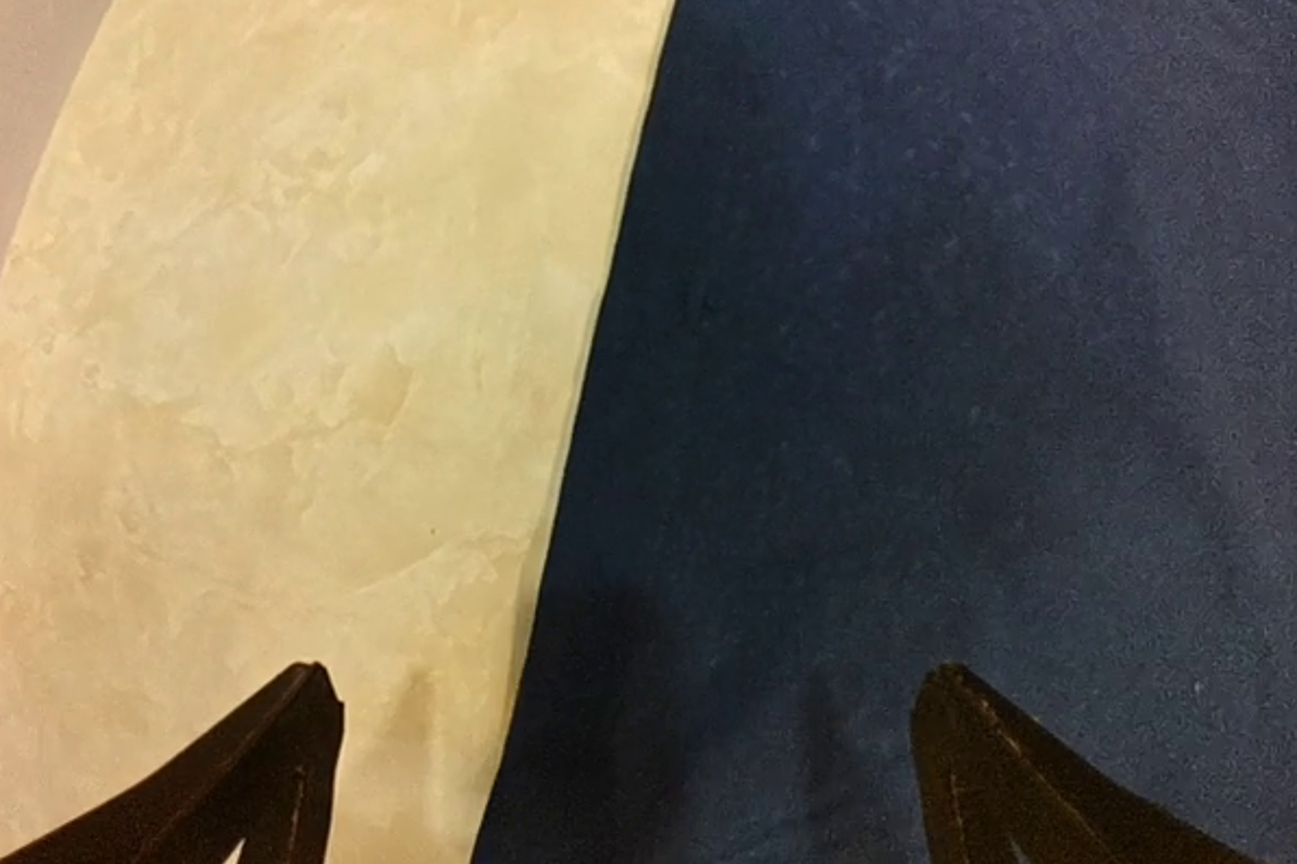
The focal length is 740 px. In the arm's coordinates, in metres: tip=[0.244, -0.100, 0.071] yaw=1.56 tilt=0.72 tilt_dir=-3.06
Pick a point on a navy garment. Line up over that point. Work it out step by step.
Navy garment: pixel (960, 347)
Going straight down, the gripper lands at: (651, 650)
Error right in the image ≈ 0.076 m
Error up in the image ≈ 0.069 m
Image right, in the arm's axes = (cos(yaw), sin(yaw)) = (cos(1.56), sin(1.56)) = (0.011, 1.000)
Image up, in the arm's axes = (-sin(yaw), cos(yaw)) = (-1.000, 0.011)
Move = error right × image right + error up × image up = 0.076 × (0.011, 1.000) + 0.069 × (-1.000, 0.011) = (-0.068, 0.077) m
Target = tip + move = (0.244, -0.100) + (-0.068, 0.077) = (0.176, -0.023) m
Distance to move = √((-0.068)² + 0.077²) = 0.103 m
Lined up before moving (within 0.02 m)? 0.103 ≥ 0.02, so no
